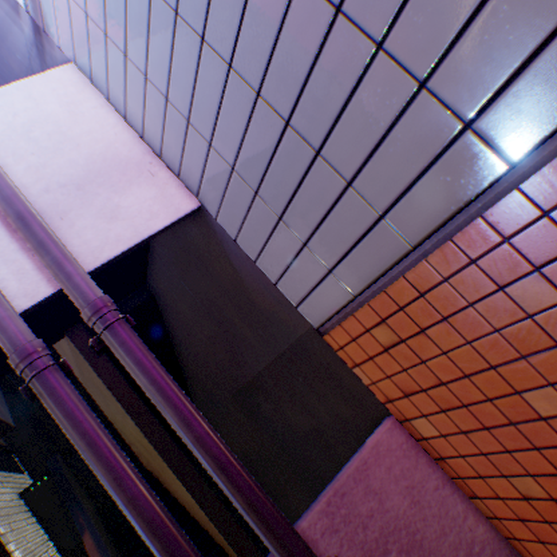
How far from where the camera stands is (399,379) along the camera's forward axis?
11.1 ft

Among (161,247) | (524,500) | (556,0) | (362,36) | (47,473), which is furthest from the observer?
(47,473)

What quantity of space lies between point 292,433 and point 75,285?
3.70 meters

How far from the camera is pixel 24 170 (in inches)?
141

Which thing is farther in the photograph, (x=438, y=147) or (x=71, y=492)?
(x=71, y=492)

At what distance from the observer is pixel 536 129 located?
6.14 feet

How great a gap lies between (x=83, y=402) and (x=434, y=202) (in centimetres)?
239

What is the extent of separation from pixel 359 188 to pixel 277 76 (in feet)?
2.70

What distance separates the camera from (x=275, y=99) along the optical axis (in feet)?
8.92

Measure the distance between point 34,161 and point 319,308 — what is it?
2838 mm

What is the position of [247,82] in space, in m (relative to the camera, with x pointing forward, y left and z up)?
(2.80, 0.22, 1.26)

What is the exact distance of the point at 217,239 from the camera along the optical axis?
4.17 metres

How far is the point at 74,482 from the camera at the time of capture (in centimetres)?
718

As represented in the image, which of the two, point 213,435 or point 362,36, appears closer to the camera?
point 362,36

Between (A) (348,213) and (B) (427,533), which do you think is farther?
(B) (427,533)

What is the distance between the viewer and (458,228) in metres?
2.37

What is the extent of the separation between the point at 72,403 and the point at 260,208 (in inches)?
77.5

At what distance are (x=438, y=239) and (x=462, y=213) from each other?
220mm

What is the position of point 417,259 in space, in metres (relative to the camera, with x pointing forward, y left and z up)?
(2.67, -0.81, 0.11)

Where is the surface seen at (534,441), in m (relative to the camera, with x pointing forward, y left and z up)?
(2.79, -1.55, -1.01)

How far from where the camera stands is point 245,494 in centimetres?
265

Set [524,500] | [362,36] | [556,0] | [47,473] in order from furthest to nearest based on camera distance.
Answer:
[47,473]
[524,500]
[362,36]
[556,0]

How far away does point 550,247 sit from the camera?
209 cm
